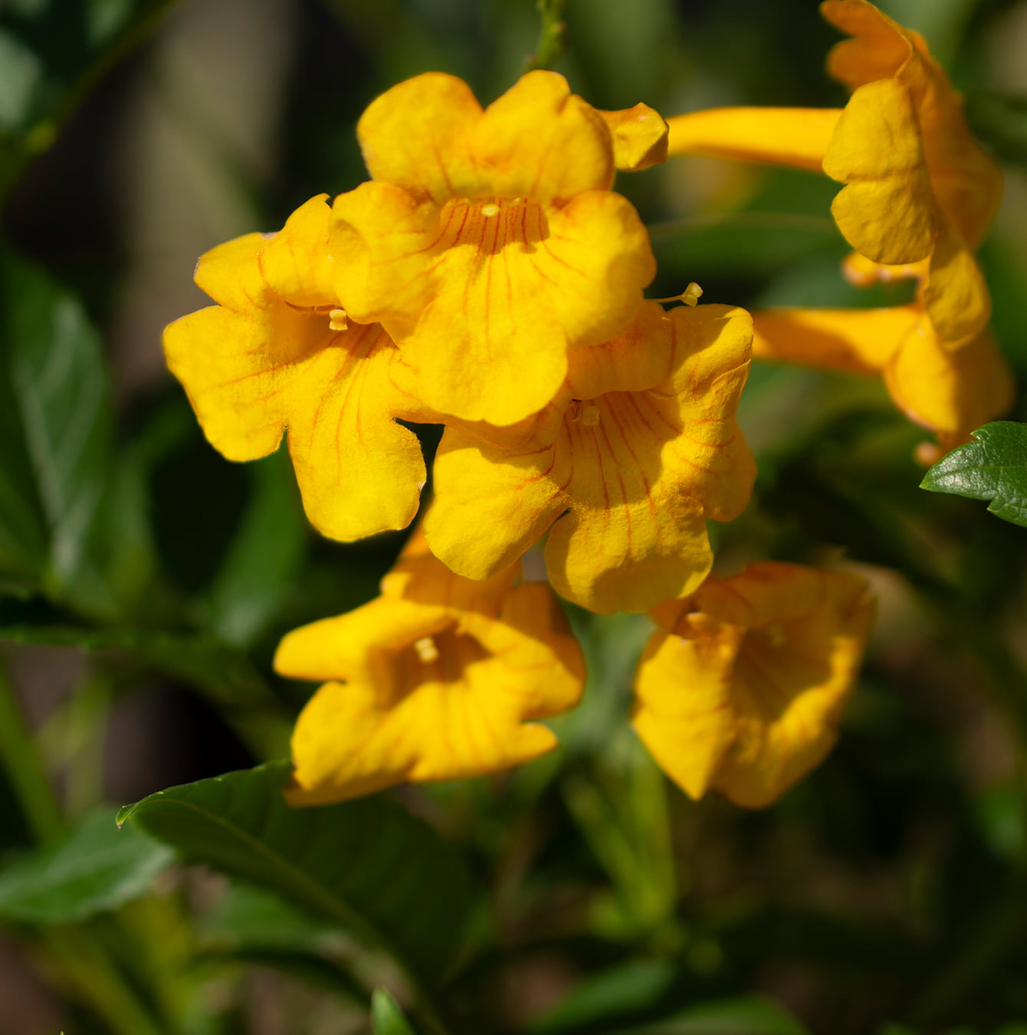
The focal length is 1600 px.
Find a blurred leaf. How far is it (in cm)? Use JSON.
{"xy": [323, 858], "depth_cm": 18.5}
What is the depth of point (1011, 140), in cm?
21.1
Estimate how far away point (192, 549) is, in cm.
23.2
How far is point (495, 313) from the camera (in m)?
0.162
